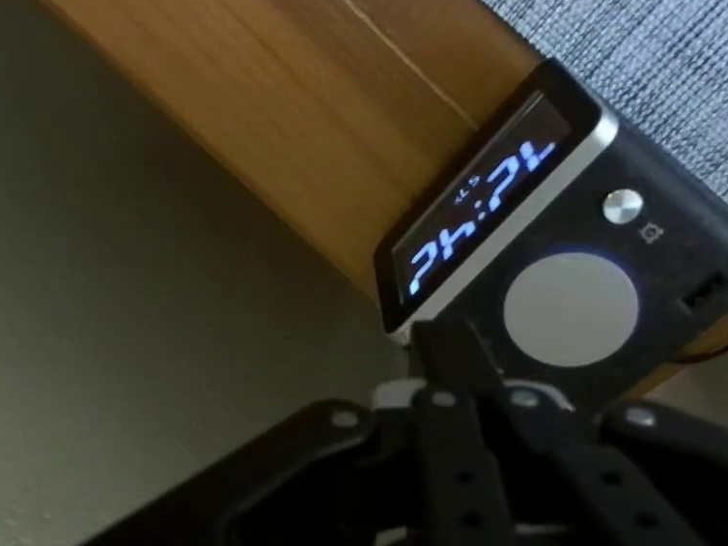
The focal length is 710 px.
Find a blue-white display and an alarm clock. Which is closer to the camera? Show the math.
Blue-white display: pixel (440, 243), depth: about 24.7 cm
Alarm clock: pixel (565, 243), depth: about 21.0 cm
Compare the depths: 21.0 < 24.7
Closer: alarm clock
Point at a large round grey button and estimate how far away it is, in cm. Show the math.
Pixel: (569, 302)
Edge pixels: (503, 309), (638, 309)
Span in pixels = 638 - 503 = 135 px
Real span: about 3.9 cm
Distance from the camera = focal length * real span / span in pixels = 710 * 3.9 / 135 = 20.5 cm
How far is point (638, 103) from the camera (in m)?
0.251
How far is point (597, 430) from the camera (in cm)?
12.4
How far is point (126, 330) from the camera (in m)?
0.532
